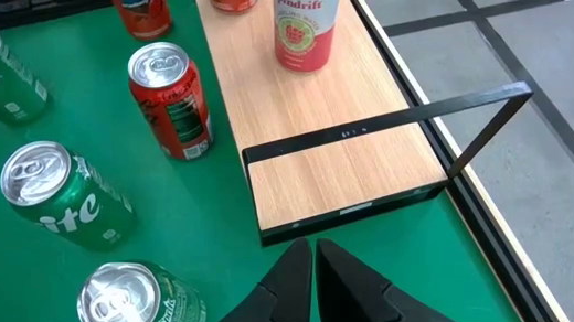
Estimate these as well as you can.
closer to viewer the red can located at <146, 17> vs the red canned beverage located at <166, 81>	red canned beverage
object length the green Sprite can located at <57, 192> (centimeters)	12.5
estimated depth of the green Sprite can located at <57, 192> (centimeters)	27.0
